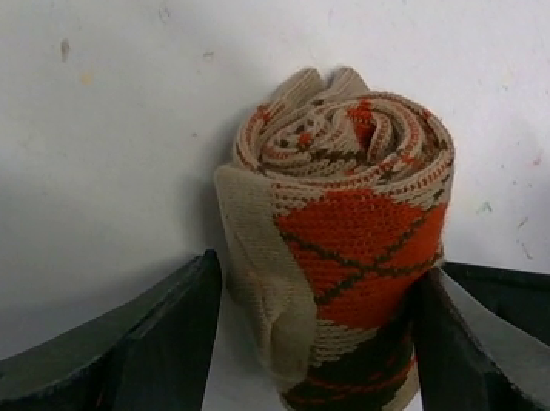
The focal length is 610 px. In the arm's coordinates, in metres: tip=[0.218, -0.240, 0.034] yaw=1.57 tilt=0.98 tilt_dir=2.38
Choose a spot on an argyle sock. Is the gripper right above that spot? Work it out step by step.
Argyle sock: pixel (348, 240)
Spot straight below the gripper: (249, 247)
Gap right in the picture ≈ -0.009 m (measured in the arm's xy plane; from this camera angle, the point appears right of the landing spot)
Gap up in the picture ≈ 0.014 m
Picture right, in the arm's axes = (cos(yaw), sin(yaw)) = (cos(1.57), sin(1.57)) = (0.001, 1.000)
Picture up, in the arm's axes = (-sin(yaw), cos(yaw)) = (-1.000, 0.001)
Move = gap right × picture right + gap up × picture up = -0.009 × (0.001, 1.000) + 0.014 × (-1.000, 0.001) = (-0.014, -0.009) m
Goal = tip + move = (0.218, -0.240) + (-0.014, -0.009) = (0.204, -0.249) m
Length of the move = √((-0.014)² + (-0.009)²) = 0.017 m
Lined up (within 0.02 m)? 0.017 < 0.02, so yes
